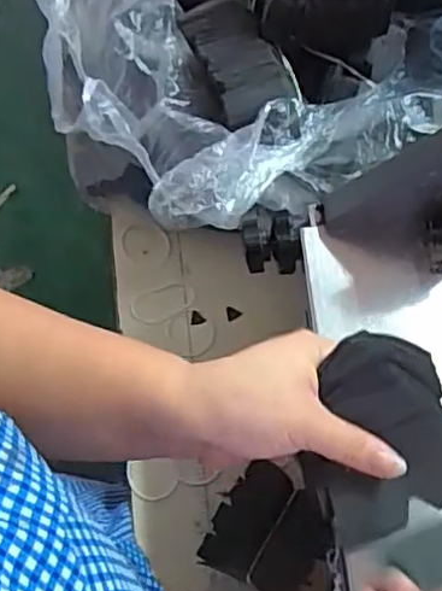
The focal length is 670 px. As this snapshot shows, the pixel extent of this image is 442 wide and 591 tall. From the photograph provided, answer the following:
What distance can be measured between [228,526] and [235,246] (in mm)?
268

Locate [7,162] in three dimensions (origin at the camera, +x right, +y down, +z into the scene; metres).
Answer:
(-0.460, -0.286, 1.512)

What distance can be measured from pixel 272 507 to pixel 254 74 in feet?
1.106

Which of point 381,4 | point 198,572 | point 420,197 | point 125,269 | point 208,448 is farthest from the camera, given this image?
point 125,269

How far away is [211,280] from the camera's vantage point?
25.82 inches

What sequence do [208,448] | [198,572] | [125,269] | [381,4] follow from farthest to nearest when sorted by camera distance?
[125,269] → [198,572] → [381,4] → [208,448]

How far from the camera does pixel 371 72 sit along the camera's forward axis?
1.817ft

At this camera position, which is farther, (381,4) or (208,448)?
(381,4)

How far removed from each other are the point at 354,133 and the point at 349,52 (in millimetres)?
85

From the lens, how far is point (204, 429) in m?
0.341

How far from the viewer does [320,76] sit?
0.579 meters

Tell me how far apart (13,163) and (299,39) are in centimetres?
108.2

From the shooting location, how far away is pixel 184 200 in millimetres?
464

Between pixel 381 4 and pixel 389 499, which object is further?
pixel 381 4

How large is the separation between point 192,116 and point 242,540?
1.086 feet

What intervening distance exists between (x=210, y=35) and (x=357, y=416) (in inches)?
12.71

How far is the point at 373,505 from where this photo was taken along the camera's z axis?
35.7 centimetres

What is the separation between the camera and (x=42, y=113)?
4.904 ft

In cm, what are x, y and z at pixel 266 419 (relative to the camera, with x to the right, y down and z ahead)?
(2.3, 6.2, 33.5)

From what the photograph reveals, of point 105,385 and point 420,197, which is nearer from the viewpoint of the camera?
point 105,385

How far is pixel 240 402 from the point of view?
33.6 cm

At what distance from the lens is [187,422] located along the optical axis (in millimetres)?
341

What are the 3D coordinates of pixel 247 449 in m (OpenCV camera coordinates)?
(0.014, 0.079, 0.342)
